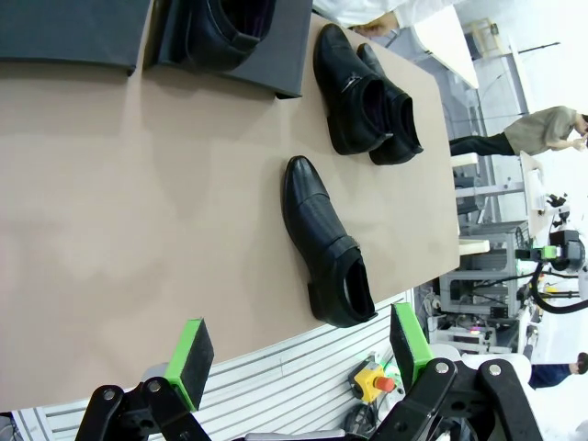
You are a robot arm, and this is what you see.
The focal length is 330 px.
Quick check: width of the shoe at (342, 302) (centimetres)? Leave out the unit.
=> 7.8
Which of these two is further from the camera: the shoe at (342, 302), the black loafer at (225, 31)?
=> shoe
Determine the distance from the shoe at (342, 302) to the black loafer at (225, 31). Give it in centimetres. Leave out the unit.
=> 37.5
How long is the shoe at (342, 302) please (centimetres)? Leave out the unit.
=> 26.5
